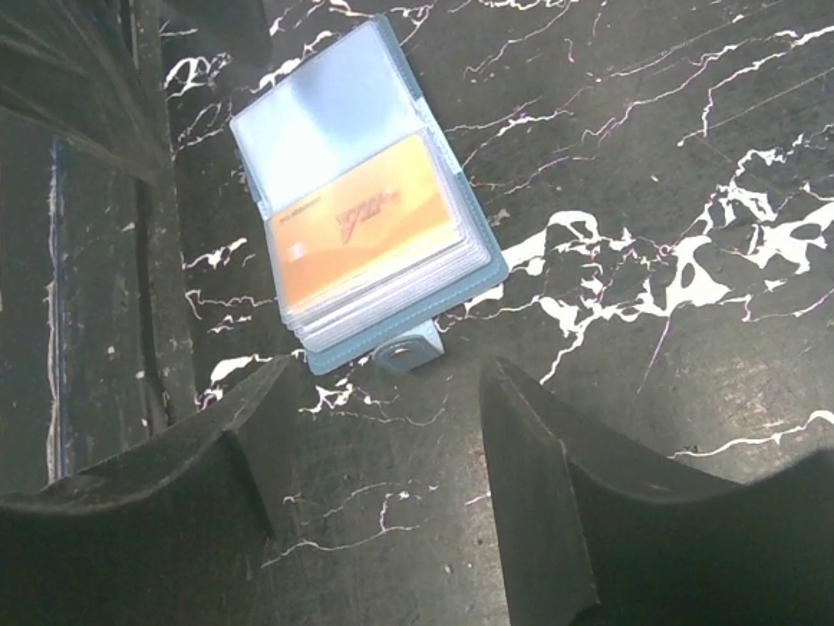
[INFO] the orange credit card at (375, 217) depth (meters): 0.28
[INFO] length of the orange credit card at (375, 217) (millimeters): 87
